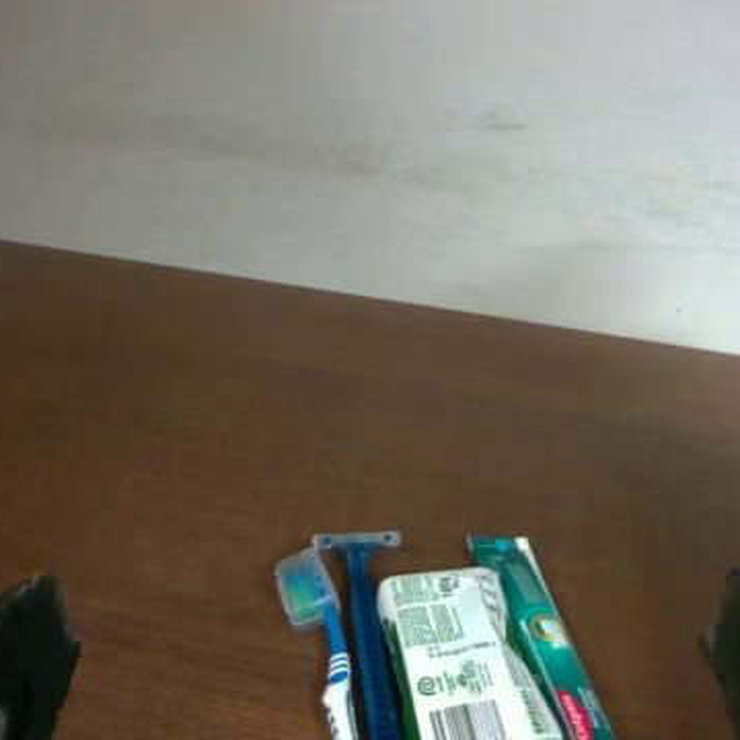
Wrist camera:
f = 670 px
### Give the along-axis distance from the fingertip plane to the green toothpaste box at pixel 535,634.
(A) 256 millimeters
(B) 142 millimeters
B

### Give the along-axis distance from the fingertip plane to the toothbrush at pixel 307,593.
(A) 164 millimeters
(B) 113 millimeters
A

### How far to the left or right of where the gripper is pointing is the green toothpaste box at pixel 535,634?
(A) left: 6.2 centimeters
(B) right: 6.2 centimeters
B

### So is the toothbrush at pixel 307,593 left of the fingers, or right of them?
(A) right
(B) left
B

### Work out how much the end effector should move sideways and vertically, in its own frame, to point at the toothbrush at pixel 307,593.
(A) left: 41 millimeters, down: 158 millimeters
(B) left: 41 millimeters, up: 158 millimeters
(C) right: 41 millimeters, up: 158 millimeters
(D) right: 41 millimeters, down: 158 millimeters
A

